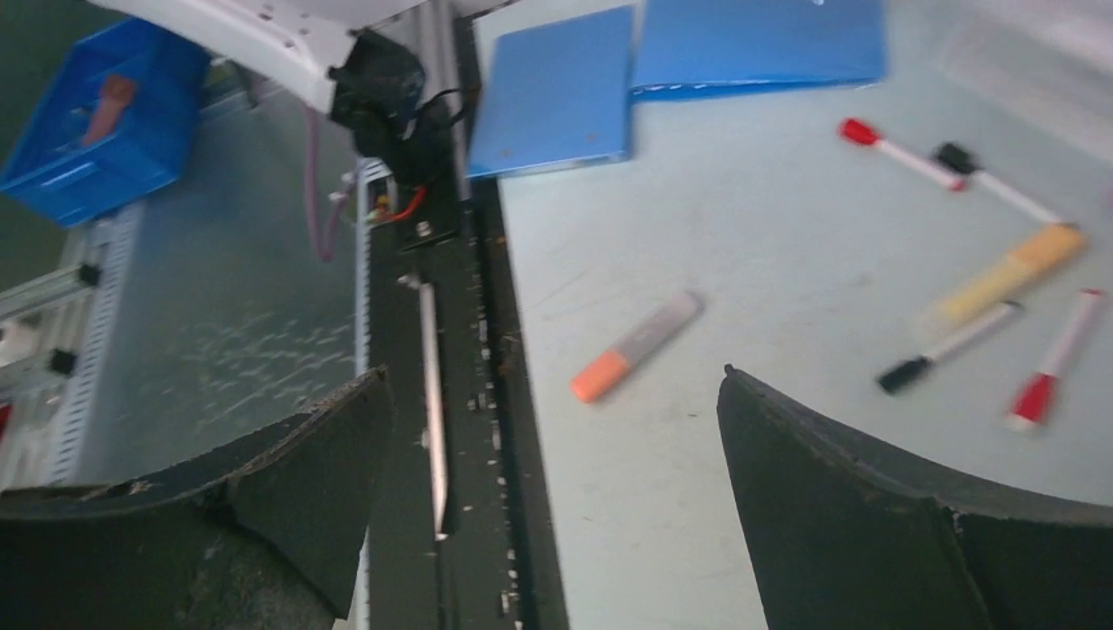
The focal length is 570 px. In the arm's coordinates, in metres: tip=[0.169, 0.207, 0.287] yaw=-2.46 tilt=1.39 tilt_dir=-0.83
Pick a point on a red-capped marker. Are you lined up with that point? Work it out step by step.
Red-capped marker: at (856, 130)
Spot straight below the gripper: (679, 524)
Gap right in the image ≈ 0.176 m
Gap up in the image ≈ 0.300 m
Image right, in the arm's axes = (cos(yaw), sin(yaw)) = (cos(-2.46), sin(-2.46)) = (-0.777, -0.630)
Image up, in the arm's axes = (-sin(yaw), cos(yaw)) = (0.630, -0.777)
Move = gap right × image right + gap up × image up = 0.176 × (-0.777, -0.630) + 0.300 × (0.630, -0.777) = (0.052, -0.344) m
New position = tip + move = (0.169, 0.207) + (0.052, -0.344) = (0.221, -0.137) m
Distance to move = √(0.052² + (-0.344)²) = 0.348 m
Lined up (within 0.02 m)? 0.348 ≥ 0.02, so no
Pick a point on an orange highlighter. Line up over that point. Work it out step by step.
Orange highlighter: at (647, 337)
Spot straight below the gripper: (679, 524)
Gap right in the image ≈ -0.010 m
Gap up in the image ≈ 0.137 m
Image right, in the arm's axes = (cos(yaw), sin(yaw)) = (cos(-2.46), sin(-2.46)) = (-0.777, -0.630)
Image up, in the arm's axes = (-sin(yaw), cos(yaw)) = (0.630, -0.777)
Move = gap right × image right + gap up × image up = -0.010 × (-0.777, -0.630) + 0.137 × (0.630, -0.777) = (0.094, -0.100) m
New position = tip + move = (0.169, 0.207) + (0.094, -0.100) = (0.263, 0.107) m
Distance to move = √(0.094² + (-0.100)²) = 0.137 m
Lined up before the move (within 0.02 m)? 0.137 ≥ 0.02, so no
